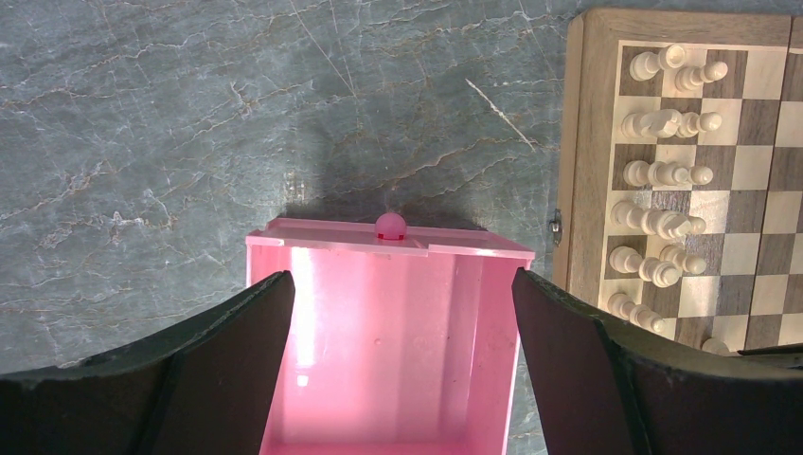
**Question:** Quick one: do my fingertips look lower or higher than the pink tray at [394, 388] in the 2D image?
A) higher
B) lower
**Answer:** A) higher

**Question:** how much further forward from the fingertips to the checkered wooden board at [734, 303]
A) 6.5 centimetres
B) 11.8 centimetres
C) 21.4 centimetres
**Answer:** A) 6.5 centimetres

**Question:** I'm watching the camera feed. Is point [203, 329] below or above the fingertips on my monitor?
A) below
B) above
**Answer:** A) below

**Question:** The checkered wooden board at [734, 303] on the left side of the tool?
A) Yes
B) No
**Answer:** B) No

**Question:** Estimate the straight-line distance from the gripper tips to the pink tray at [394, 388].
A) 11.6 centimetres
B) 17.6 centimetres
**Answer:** B) 17.6 centimetres

